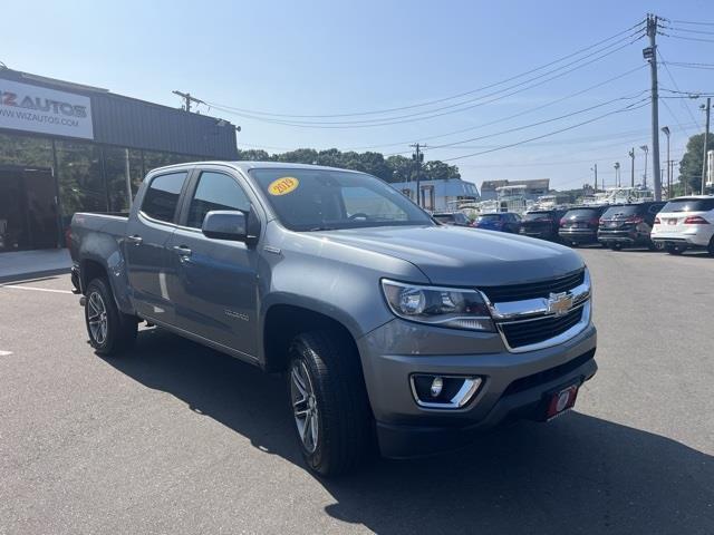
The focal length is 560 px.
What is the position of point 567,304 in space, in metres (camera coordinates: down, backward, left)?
(0.22, -3.24, -1.21)

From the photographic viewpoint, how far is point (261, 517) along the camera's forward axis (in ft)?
9.62

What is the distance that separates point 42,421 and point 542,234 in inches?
830

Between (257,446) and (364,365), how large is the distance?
133cm

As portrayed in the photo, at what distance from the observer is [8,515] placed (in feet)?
9.78

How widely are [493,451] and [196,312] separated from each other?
7.74 ft

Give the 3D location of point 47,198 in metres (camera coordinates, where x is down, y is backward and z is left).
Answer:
(-2.22, -18.19, 10.01)

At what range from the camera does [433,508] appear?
3006 mm

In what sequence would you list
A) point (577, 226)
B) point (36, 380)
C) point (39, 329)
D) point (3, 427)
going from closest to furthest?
point (3, 427), point (36, 380), point (39, 329), point (577, 226)

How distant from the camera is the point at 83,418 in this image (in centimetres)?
430

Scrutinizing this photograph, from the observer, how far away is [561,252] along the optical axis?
11.5 ft

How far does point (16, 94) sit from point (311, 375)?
17579 millimetres

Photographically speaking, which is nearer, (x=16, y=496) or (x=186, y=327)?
(x=16, y=496)

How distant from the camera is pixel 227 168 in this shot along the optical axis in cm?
429

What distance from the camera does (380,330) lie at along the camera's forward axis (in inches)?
111

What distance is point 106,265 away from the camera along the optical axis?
18.2 feet

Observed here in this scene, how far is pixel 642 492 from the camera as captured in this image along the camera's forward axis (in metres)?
3.13

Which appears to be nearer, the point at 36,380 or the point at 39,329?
the point at 36,380

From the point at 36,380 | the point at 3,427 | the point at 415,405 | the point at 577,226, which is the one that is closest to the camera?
the point at 415,405

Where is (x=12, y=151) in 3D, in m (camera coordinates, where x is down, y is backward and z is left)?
(-3.55, -17.14, 10.49)

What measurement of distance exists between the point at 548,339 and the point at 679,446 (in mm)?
1454

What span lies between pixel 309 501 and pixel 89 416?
7.22 feet
